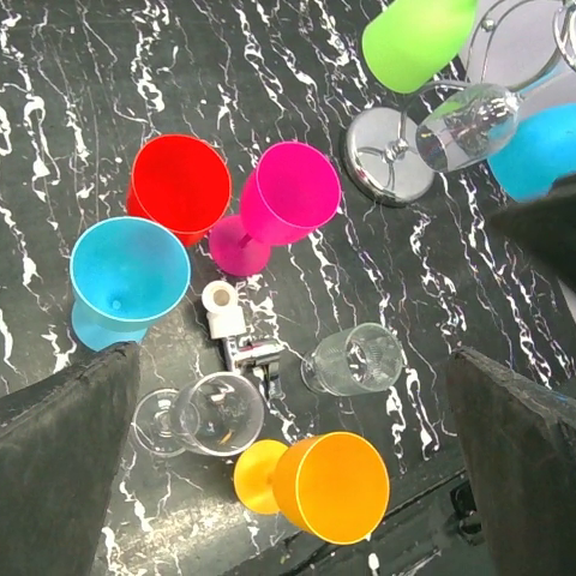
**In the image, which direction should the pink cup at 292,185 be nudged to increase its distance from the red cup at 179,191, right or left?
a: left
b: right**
b

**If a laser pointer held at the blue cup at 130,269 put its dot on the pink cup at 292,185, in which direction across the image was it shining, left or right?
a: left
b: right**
b

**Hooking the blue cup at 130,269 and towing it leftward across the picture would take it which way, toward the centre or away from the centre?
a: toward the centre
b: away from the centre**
b

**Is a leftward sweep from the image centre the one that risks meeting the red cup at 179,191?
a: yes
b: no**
a

